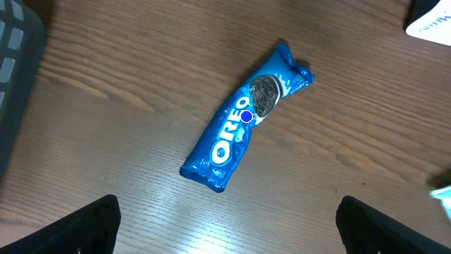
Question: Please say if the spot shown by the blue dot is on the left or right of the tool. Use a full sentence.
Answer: To center on the spot shown by the blue dot, the arm must translate right.

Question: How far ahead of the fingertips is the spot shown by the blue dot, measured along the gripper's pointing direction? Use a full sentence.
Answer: The axial distance from the jaws to the spot shown by the blue dot is 174 millimeters.

